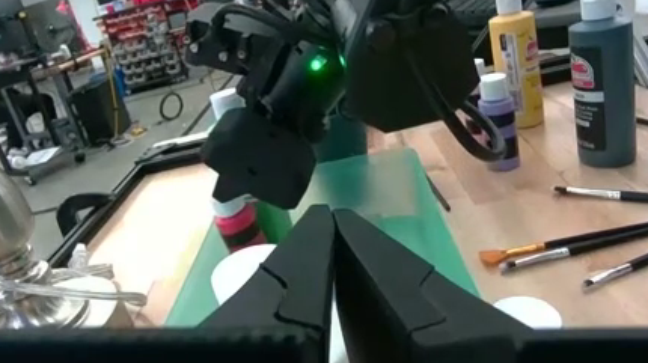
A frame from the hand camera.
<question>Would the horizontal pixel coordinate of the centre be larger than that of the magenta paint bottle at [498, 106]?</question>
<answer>no</answer>
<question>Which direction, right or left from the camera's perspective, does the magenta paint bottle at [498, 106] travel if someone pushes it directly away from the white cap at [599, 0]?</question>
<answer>left</answer>
